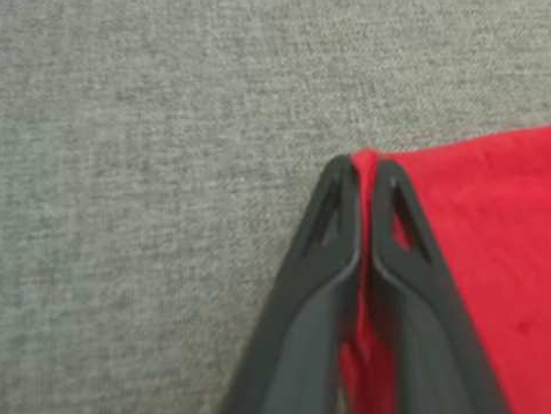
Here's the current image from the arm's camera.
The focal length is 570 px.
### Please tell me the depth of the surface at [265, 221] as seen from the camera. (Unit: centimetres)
The surface at [265, 221] sits about 9.4 centimetres away.

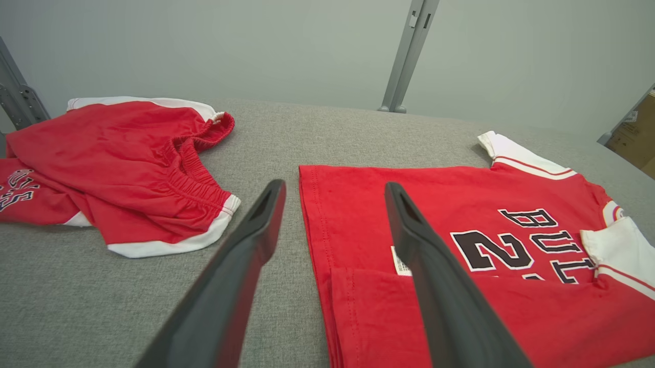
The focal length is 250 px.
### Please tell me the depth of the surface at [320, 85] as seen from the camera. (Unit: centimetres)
The surface at [320, 85] sits about 66.3 centimetres away.

